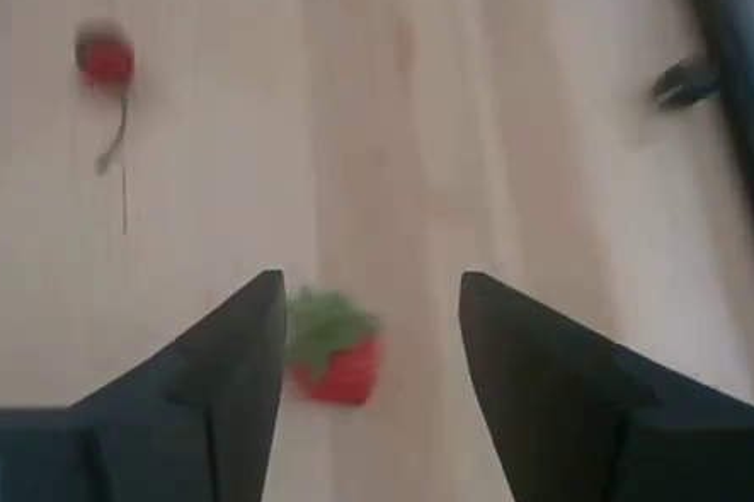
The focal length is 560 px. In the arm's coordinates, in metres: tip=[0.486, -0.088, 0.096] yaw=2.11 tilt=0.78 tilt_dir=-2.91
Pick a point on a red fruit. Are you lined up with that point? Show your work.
Red fruit: at (342, 387)
Where the gripper would land if it went straight down: (257, 363)
Error right in the picture ≈ 0.027 m
Error up in the picture ≈ -0.008 m
Picture right, in the arm's axes = (cos(yaw), sin(yaw)) = (cos(2.11), sin(2.11)) = (-0.513, 0.858)
Picture up, in the arm's axes = (-sin(yaw), cos(yaw)) = (-0.858, -0.513)
Move = error right × picture right + error up × picture up = 0.027 × (-0.513, 0.858) + (-0.008) × (-0.858, -0.513) = (-0.007, 0.027) m
Target = tip + move = (0.486, -0.088) + (-0.007, 0.027) = (0.479, -0.061) m
Distance to move = √((-0.007)² + 0.027²) = 0.028 m
Lined up (within 0.02 m)? 0.028 ≥ 0.02, so no
